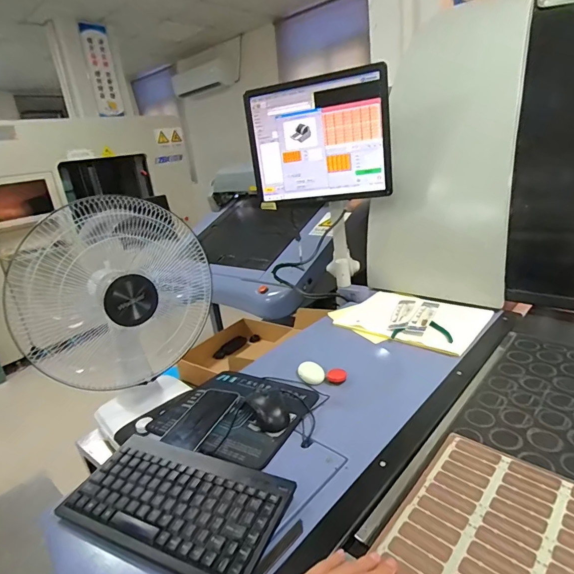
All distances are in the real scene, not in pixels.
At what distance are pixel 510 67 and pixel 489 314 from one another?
602 mm

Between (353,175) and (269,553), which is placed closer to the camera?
(269,553)

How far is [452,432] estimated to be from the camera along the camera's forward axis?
59.8cm

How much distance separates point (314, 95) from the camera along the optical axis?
100.8cm

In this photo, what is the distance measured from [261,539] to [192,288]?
74.7 cm

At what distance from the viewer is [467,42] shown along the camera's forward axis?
111.6 cm

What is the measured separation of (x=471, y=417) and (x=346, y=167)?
685 mm

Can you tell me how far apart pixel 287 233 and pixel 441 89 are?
1.360 metres

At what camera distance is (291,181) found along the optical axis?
1098 mm

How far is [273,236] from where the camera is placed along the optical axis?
7.628 feet

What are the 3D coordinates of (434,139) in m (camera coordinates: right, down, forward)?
(0.405, -0.404, 1.068)

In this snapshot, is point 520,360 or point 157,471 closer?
point 157,471

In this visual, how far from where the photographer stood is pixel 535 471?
1.687ft

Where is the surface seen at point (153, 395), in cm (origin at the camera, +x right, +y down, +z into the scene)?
(-41.4, 33.7, 120.1)

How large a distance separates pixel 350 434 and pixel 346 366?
22.8cm

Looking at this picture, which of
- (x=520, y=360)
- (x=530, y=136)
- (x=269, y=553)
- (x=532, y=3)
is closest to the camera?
(x=269, y=553)

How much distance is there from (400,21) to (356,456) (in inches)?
79.43

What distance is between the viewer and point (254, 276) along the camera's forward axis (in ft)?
6.601

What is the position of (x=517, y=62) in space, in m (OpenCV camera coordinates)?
(0.559, -0.545, 0.945)

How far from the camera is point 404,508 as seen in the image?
48.4cm

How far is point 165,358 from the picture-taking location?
1087 mm

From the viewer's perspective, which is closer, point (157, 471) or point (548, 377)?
point (157, 471)

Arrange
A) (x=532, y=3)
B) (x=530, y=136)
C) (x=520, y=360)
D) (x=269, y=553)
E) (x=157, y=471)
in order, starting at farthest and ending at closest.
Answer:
(x=532, y=3) > (x=530, y=136) > (x=520, y=360) > (x=157, y=471) > (x=269, y=553)
